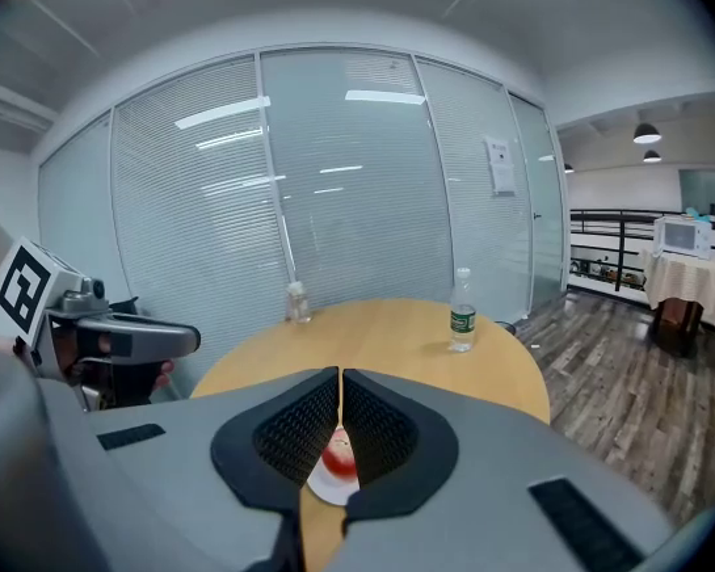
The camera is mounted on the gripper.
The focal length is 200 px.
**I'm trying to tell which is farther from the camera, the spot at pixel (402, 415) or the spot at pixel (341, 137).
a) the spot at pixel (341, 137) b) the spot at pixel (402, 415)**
a

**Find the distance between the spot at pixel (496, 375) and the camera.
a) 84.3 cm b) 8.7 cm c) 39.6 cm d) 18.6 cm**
c

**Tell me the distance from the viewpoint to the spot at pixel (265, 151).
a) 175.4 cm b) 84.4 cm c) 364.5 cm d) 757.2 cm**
b

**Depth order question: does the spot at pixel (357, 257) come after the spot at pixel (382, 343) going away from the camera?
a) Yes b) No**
a

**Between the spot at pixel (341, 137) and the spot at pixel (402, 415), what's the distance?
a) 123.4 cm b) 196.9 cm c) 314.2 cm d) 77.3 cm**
a

